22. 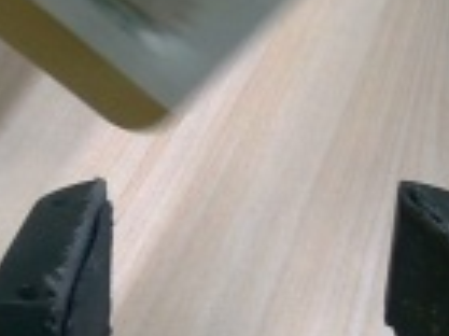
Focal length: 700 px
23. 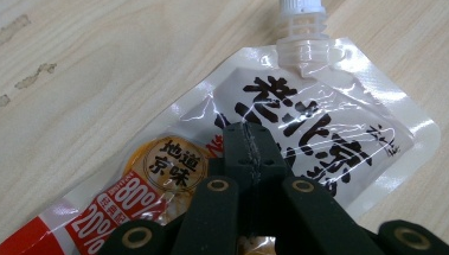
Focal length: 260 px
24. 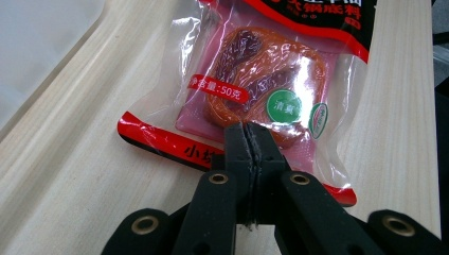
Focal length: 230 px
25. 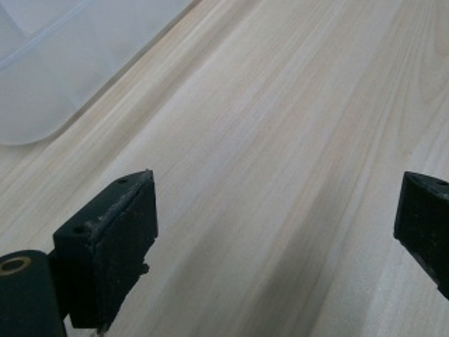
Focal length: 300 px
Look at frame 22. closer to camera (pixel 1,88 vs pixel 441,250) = Pixel 441,250.
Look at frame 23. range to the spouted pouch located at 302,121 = 11 cm.
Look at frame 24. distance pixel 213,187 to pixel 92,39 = 13 cm.
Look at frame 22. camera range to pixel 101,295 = 9 cm.
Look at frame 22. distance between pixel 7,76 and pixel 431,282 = 14 cm.
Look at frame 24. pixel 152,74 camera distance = 13 cm.
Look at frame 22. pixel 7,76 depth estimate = 19 cm.
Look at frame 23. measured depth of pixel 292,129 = 10 cm.
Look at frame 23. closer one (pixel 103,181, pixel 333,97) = Pixel 103,181.
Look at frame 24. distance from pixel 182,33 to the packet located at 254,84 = 7 cm.
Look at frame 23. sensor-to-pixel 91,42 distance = 12 cm.
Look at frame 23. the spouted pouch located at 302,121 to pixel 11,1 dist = 15 cm.
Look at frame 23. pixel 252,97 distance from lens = 10 cm.
